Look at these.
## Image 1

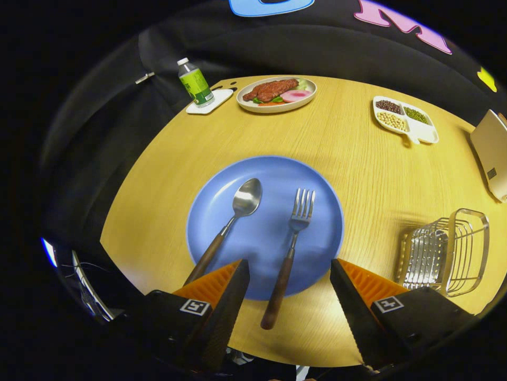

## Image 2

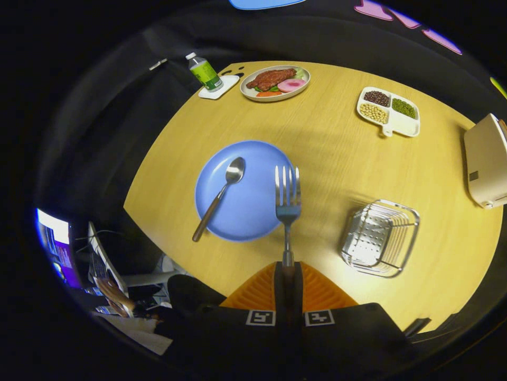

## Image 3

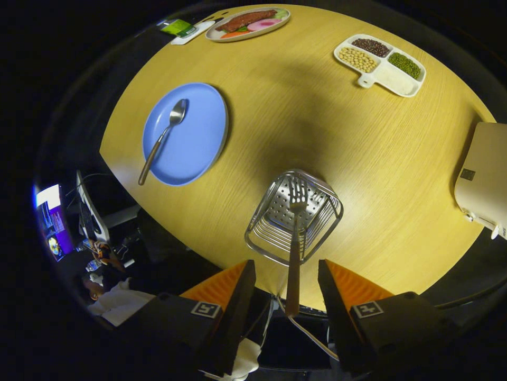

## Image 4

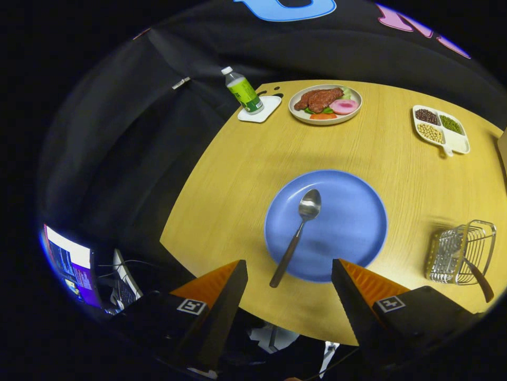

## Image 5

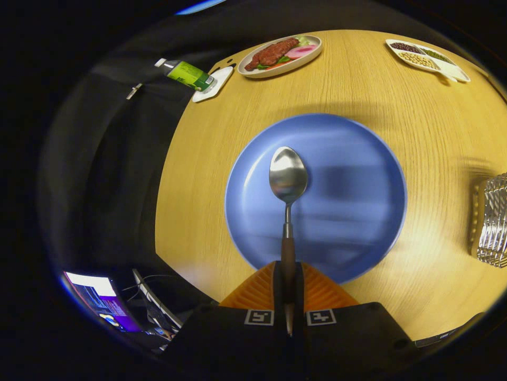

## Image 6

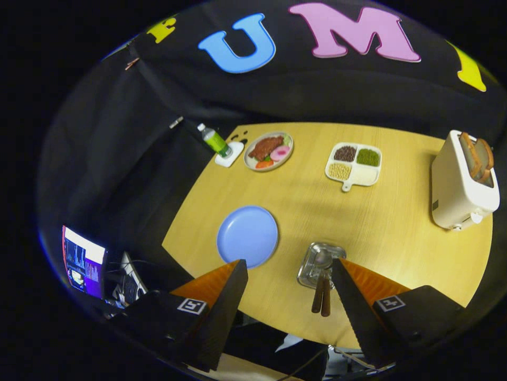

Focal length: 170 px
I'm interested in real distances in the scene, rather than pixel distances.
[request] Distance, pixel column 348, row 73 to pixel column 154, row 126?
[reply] That's roughly 102 centimeters.
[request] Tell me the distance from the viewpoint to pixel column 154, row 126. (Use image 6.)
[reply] Roughly 86 centimeters.
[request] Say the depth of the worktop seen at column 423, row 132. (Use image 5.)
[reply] I'd estimate 11 centimeters.
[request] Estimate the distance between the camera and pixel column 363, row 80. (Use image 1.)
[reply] Somewhere near 39 centimeters.
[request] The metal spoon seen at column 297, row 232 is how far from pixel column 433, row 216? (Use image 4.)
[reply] Close to 24 centimeters.
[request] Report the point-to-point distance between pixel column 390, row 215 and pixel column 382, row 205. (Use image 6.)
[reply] approx 3 centimeters
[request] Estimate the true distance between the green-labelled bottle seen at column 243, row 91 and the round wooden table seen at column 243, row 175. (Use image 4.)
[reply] They're about 28 centimeters apart.
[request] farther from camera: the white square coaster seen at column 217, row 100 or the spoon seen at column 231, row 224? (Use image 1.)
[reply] The white square coaster, I'd say.
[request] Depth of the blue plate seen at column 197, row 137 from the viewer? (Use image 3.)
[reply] Approximately 29 centimeters.
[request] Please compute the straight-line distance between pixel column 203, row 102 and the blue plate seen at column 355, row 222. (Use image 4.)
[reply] ~92 centimeters
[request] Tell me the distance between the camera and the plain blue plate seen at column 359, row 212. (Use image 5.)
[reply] Its depth is about 14 centimeters.
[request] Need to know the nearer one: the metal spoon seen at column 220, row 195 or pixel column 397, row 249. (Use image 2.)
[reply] Pixel column 397, row 249 is closer to the camera.
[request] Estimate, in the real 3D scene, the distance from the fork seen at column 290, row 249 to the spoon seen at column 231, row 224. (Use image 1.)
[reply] Best guess: 9 centimeters.
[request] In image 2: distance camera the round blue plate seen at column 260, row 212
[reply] I'd estimate 30 centimeters.
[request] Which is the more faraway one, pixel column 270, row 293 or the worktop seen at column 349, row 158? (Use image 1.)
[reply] The worktop seen at column 349, row 158 is further away.
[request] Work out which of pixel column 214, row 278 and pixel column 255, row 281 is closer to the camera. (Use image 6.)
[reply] It's pixel column 214, row 278.
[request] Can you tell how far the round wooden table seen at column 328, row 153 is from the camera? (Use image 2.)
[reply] Roughly 30 centimeters.
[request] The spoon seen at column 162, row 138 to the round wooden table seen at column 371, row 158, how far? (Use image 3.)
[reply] Somewhere around 37 centimeters.
